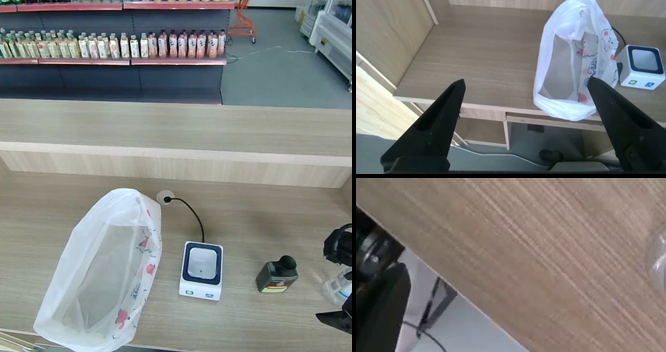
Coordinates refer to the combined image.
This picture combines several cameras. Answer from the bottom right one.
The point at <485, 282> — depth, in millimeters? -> Depth: 276 millimeters.
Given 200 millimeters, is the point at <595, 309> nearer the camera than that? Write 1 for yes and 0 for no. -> 0
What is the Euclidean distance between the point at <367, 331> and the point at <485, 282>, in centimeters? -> About 18.4 centimeters, straight-line.
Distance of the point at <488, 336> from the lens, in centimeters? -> Around 109.9 centimeters.
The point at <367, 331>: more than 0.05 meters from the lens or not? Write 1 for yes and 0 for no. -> 1
